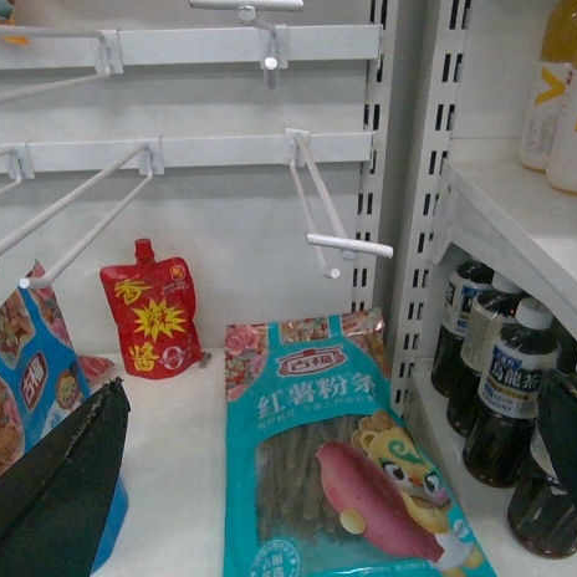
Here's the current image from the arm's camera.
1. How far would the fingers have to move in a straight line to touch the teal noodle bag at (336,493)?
The straight-line distance between the gripper tips and the teal noodle bag at (336,493) is 0.338 meters.
